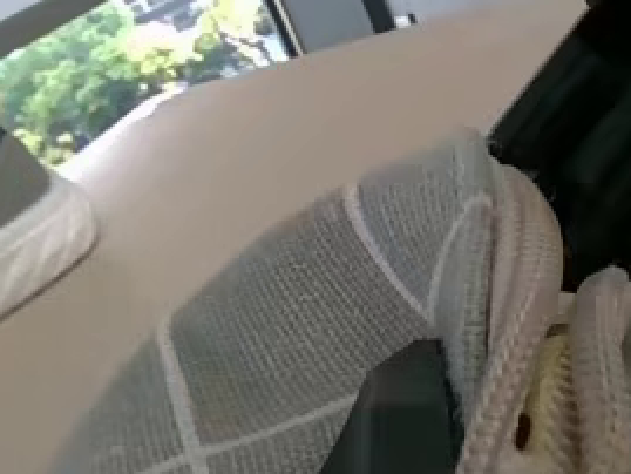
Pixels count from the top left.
Measured in 3D, the distance from pixel 526,458 to pixel 17,310 is 421mm.
Of pixel 45,170 and pixel 559,310, the more remote from the camera is pixel 45,170.
Of pixel 423,263 and pixel 526,458, the more distant from the viewpoint is pixel 423,263.
The image puts pixel 446,151 at a depth of 124mm.
Pixel 45,170 and pixel 559,310 are 413mm apart.
The depth of pixel 17,310 is 457mm.
